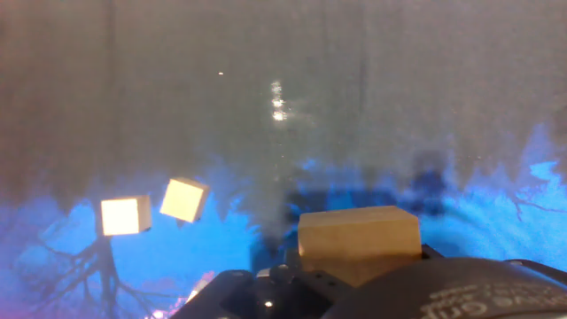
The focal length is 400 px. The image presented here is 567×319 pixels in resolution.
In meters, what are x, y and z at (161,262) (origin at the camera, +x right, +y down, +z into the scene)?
(-0.118, 0.094, 0.371)

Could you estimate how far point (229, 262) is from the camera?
0.37m

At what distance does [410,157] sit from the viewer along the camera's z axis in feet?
1.21

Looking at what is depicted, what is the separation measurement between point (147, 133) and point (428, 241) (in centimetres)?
27.7

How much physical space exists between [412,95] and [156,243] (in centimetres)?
27.1

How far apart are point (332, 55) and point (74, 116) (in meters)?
0.24

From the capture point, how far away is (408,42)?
0.36 meters

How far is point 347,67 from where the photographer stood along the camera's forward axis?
364mm

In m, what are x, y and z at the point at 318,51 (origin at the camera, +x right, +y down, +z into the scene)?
(0.027, -0.099, 0.363)

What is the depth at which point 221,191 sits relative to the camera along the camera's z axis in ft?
1.21

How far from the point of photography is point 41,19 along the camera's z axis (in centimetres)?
36.1

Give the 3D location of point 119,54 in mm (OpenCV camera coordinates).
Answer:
(-153, -96, 363)

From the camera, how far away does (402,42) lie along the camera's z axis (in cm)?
36.3

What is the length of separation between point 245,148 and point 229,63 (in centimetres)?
7.8

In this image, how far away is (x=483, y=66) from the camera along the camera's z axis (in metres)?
0.36

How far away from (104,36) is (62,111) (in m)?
0.08

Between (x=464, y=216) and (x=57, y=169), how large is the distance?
376 mm

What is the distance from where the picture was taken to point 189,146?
0.37 metres
